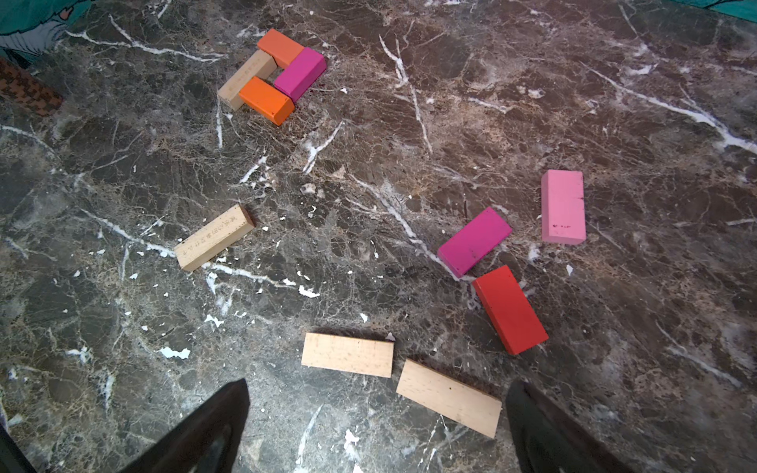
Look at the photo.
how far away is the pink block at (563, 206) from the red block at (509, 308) Approx. 98 mm.
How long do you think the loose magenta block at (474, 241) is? Approx. 63 mm.
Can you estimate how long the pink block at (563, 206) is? Approx. 63 mm.
